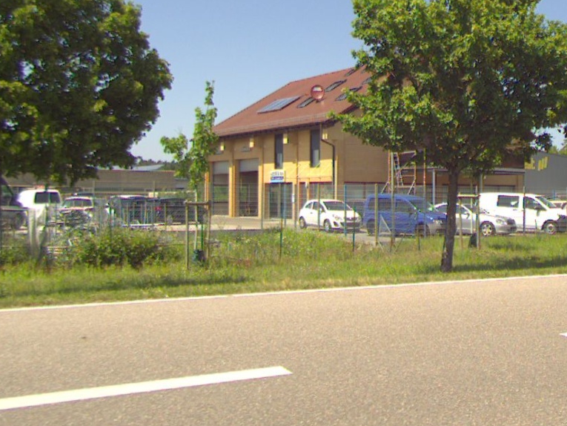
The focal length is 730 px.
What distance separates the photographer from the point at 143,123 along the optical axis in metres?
13.0

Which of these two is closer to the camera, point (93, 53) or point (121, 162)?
point (93, 53)

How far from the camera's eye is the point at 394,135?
1737cm

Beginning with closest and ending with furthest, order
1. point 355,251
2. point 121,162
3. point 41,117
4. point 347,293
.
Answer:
1. point 347,293
2. point 41,117
3. point 121,162
4. point 355,251

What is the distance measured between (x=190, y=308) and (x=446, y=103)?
12.2m

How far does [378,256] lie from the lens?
20879 millimetres

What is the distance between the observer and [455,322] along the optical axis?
24.2 feet

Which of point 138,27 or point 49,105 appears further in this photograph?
point 138,27

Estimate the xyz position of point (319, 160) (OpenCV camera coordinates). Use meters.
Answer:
(2.33, -3.11, 45.51)

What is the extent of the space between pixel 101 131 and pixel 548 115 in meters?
9.14

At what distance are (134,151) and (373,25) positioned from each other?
22.0ft

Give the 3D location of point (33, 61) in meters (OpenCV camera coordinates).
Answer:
(-4.04, -2.40, 12.61)

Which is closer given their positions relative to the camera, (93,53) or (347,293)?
(347,293)

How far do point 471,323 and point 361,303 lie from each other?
4.93ft

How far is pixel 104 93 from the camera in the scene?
13356 mm

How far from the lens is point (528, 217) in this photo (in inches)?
1329

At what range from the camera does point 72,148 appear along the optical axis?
1298 centimetres

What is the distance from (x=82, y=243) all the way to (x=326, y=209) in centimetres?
1481

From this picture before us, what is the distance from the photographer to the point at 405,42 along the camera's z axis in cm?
1625

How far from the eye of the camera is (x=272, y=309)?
8.36 meters

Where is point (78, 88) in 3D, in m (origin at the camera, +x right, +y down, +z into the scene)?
(-3.36, -2.01, 12.74)

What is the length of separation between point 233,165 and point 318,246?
31.8 meters

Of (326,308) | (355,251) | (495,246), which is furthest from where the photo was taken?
(495,246)
